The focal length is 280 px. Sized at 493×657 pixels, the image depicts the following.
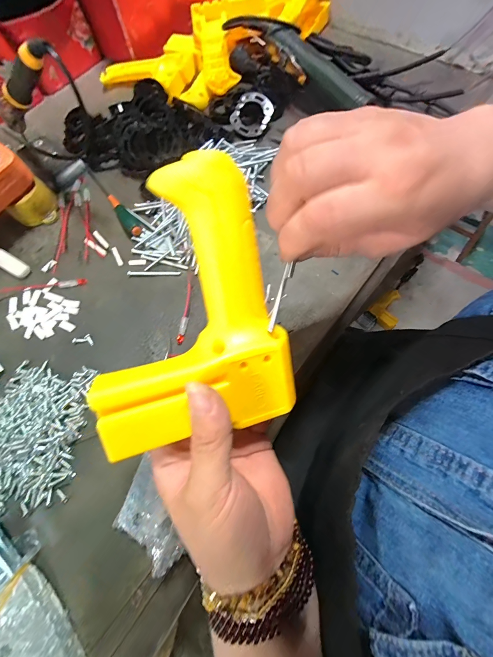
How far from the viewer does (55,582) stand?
0.716 ft

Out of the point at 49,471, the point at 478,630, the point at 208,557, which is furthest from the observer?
the point at 49,471

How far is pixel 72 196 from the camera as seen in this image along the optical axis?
366mm

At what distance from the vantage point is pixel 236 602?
139 mm

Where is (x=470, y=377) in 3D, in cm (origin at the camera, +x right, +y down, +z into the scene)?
(13.3, 2.9, 16.5)

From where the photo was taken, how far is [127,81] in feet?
1.523

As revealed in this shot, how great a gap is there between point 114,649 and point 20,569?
0.094 m

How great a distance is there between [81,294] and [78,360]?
0.265ft

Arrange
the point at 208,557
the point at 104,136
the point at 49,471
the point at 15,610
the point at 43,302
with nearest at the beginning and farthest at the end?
the point at 208,557
the point at 15,610
the point at 49,471
the point at 43,302
the point at 104,136

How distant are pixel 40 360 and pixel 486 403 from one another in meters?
0.373

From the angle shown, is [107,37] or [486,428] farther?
[107,37]

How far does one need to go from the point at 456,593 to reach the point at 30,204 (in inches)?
19.24

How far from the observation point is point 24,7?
18.18 inches

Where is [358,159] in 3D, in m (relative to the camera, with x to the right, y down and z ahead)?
(0.050, -0.076, 0.125)

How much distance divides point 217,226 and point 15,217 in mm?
350

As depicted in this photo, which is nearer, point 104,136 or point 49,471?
point 49,471

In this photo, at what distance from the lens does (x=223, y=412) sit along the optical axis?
14.3 cm

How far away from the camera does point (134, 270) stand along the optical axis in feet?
1.056

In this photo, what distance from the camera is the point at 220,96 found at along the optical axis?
43.0 centimetres

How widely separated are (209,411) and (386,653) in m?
0.130

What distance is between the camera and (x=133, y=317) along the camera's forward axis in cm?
30.7

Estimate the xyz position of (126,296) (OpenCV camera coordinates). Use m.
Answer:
(-0.137, -0.037, 0.316)
